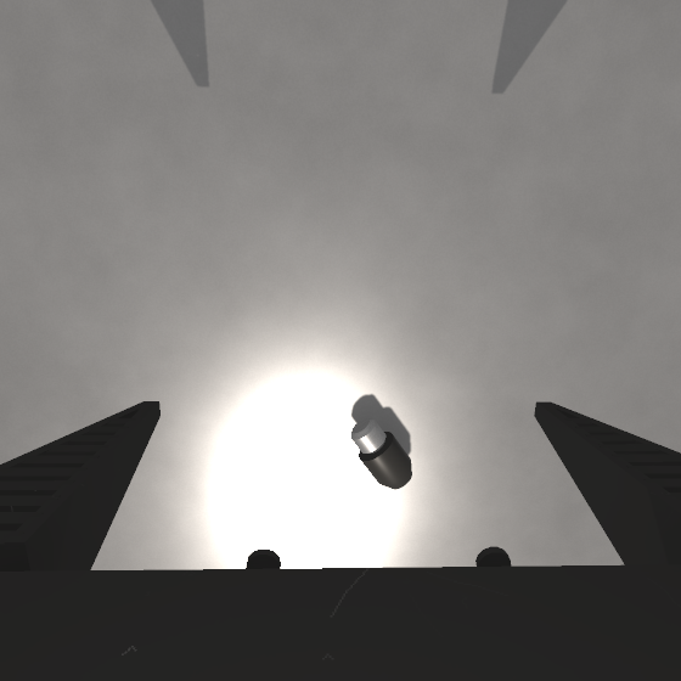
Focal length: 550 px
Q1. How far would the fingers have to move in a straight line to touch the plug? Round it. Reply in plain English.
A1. It measures 12 cm.

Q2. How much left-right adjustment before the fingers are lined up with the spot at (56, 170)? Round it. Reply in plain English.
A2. I'd say 12 cm to the left.

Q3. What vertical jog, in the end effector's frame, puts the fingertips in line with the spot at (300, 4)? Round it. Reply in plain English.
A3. 13 cm up in the tool frame.

